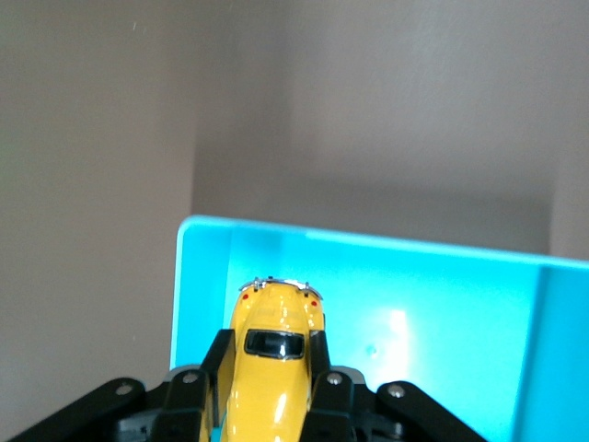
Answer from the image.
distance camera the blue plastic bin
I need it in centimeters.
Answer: 33.4 cm
